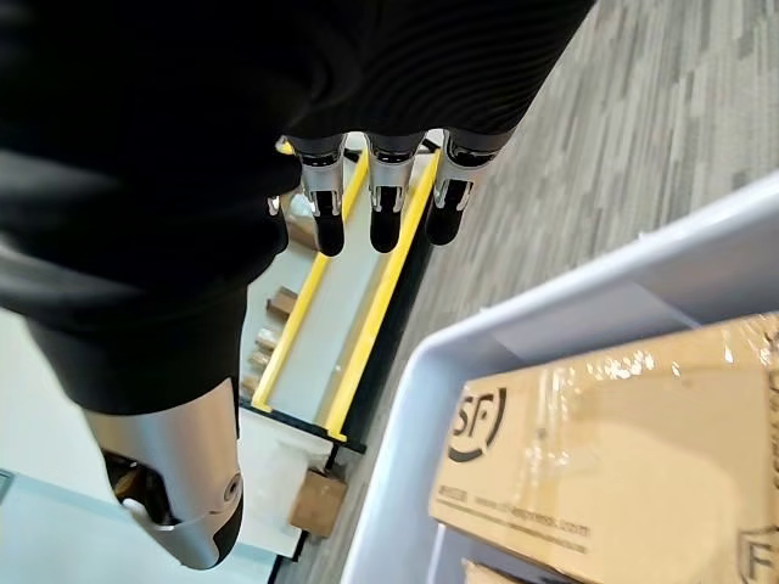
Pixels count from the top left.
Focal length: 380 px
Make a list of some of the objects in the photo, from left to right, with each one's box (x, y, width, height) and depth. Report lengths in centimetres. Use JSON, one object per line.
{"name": "cardboard box", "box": [288, 470, 59, 68], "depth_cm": 151.3}
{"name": "light grey plastic bin", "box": [342, 173, 437, 411], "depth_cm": 15.1}
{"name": "cardboard box", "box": [430, 315, 349, 269], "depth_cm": 17.3}

